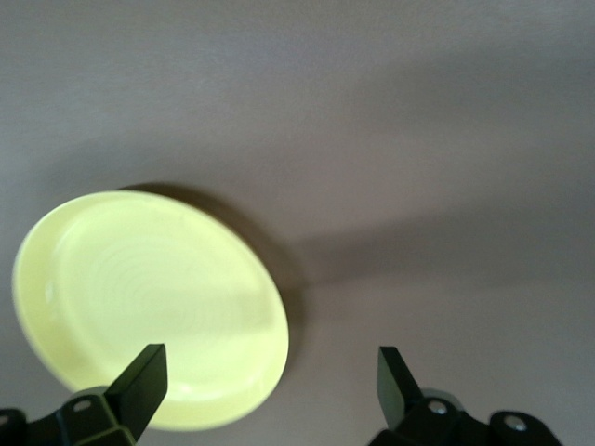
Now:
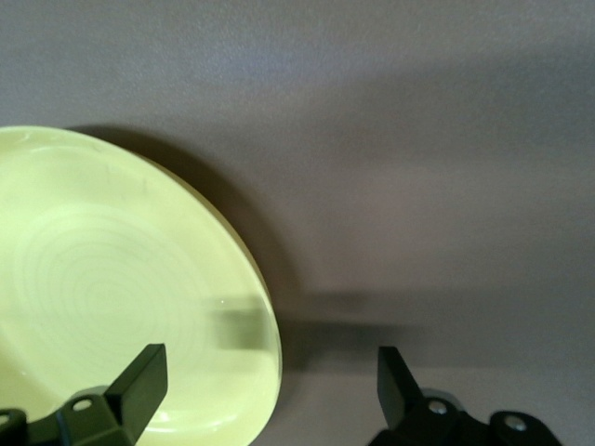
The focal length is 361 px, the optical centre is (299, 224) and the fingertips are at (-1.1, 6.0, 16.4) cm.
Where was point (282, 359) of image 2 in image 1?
[289, 330]
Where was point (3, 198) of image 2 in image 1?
[78, 240]
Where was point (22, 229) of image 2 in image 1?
[93, 259]
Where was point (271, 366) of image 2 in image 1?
[281, 336]
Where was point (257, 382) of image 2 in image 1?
[270, 349]
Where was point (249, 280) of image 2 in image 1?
[261, 277]
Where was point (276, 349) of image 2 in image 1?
[284, 324]
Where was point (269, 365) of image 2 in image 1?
[279, 336]
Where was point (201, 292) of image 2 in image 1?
[226, 289]
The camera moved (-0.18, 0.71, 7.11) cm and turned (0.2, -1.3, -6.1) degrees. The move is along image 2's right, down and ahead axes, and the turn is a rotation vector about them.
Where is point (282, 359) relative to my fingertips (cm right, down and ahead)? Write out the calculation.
Same point in image 1: (289, 330)
Lens distortion: small
Corrected for the turn = (289, 330) rotated by (-0.2, 1.3, 6.1) degrees = (286, 330)
Parallax in y = 330 − 359 = -29 px
Pixels from centre = 330 − 224 = 106 px
Depth = (focal length × move down − pixels from centre × move ahead) ÷ parallax = (361 × 0.71 − 106 × 7.11) ÷ (-29) = (256.31 − 753.66) ÷ (-29) = -497.35 ÷ (-29) = 17.2 cm
Right of the camera = (x − centre x) × depth ÷ focal length = (282 − 299) × 17.2 ÷ 361 = -0.8 cm
Down from the camera = (y − centre y) × depth ÷ focal length = (359 − 224) × 17.2 ÷ 361 = 6.4 cm
Offset = (right, down, depth) − fingertips = (-0.8, 6.4, 17.2) − (-1.1, 6.0, 16.4) = (0.3, 0.4, 0.8) cm
If I closed now, would that point be between the fingertips? maybe
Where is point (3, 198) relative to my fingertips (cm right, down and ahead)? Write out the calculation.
Same point in image 1: (78, 240)
Lens distortion: small
Corrected for the turn = (78, 240) rotated by (-0.2, 1.3, 6.1) degrees = (89, 218)
Parallax in x = 89 − 3 = 86 px
Pixels from centre = 89 − 299 = -210 px
Depth = (focal length × move right − pixels from centre × move ahead) ÷ parallax = (361 × (-0.18) − (-210) × 7.11) ÷ 86 = (-64.98 − (-1493.1)) ÷ 86 = 1428.12 ÷ 86 = 16.6 cm
Right of the camera ≈ -13.8 cm
Down from the camera ≈ -1.2 cm
Offset = (right, down, depth) − fingertips = (-13.8, -1.2, 16.6) − (-1.1, 6.0, 16.4) = (-12.7, -7.2, 0.2) cm
If I closed now, would that point be between the fingertips? no
